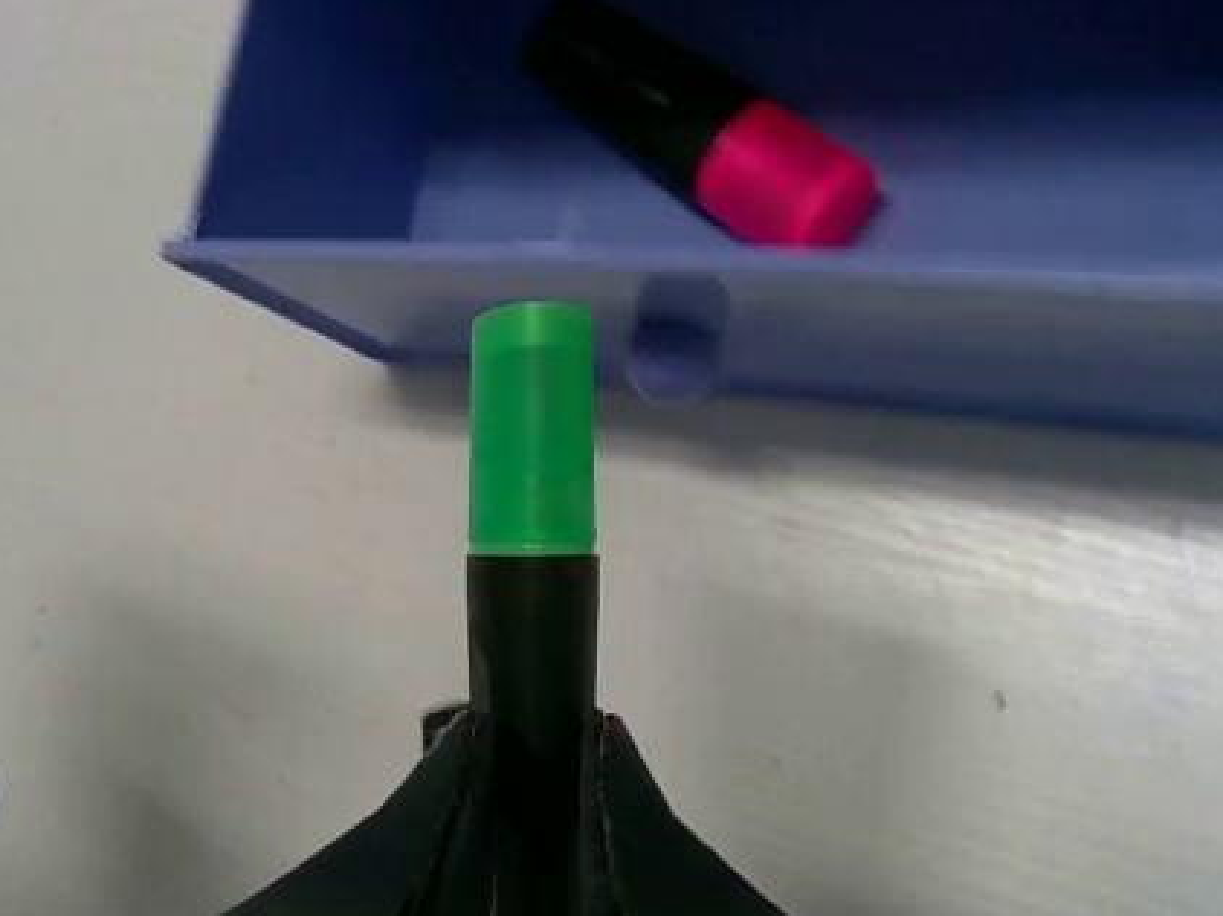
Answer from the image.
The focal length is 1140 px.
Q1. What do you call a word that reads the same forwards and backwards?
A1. It's called a palindrome.

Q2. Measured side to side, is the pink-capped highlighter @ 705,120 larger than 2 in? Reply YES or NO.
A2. NO

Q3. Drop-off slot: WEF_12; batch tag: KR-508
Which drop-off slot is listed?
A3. WEF_12

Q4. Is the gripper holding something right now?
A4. Yes, it is.

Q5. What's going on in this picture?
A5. A dark gripper holds a black marker with a green cap next to an open blue-violet container, where a black marker with a pink cap is lying.

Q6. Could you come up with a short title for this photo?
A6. Green Marker Beside a Blue Bin

